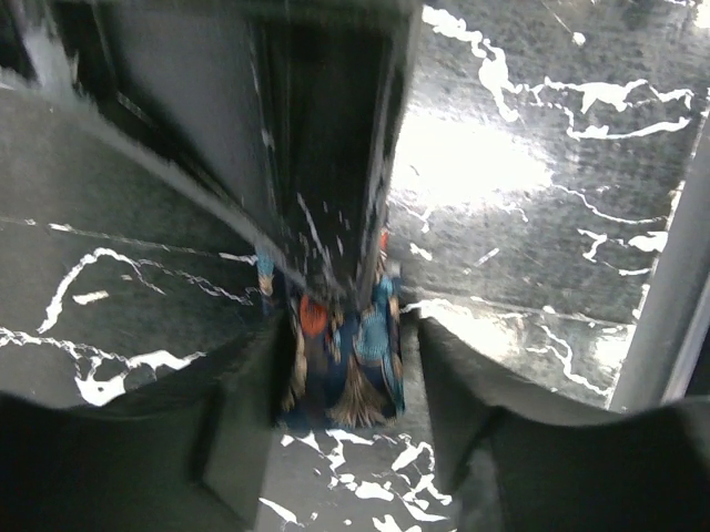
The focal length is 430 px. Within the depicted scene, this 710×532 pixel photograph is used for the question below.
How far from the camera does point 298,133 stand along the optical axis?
8.5 cm

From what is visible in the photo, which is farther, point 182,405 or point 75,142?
point 75,142

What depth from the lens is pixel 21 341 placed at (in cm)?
14.7

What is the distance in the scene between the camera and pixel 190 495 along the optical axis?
70 mm

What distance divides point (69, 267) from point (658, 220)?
0.208 metres

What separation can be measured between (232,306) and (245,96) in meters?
0.086

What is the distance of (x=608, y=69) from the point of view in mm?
143

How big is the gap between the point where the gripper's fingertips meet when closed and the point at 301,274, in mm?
43

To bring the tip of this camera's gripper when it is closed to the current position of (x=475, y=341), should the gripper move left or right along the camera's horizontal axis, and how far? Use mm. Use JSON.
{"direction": "right", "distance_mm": 46}

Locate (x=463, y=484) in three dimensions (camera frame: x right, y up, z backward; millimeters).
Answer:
(23, -47, -95)

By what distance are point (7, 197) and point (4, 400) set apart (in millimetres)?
133

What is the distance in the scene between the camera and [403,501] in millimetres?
176

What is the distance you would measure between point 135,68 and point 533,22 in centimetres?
12.2

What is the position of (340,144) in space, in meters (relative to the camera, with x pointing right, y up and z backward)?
(-0.003, 0.025, -0.085)

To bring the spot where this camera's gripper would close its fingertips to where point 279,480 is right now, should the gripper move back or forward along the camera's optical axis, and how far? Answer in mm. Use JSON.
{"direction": "forward", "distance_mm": 20}

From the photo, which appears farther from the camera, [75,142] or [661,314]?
[661,314]

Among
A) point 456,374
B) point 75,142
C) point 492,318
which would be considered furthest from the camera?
point 492,318

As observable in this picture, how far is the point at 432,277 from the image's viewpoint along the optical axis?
15.5 cm

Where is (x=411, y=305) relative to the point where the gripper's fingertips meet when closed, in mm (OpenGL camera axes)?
(22, 7, -7)

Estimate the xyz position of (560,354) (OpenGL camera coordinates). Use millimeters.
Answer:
(79, -33, -167)

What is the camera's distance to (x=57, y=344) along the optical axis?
0.149m

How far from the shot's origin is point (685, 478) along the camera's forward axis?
3.8cm

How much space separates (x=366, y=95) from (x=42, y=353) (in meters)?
0.146

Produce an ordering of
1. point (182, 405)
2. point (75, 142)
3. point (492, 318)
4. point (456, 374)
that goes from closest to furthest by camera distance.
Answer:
point (182, 405), point (456, 374), point (75, 142), point (492, 318)

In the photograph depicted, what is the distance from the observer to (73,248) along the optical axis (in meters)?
0.142

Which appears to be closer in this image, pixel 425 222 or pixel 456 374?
pixel 456 374
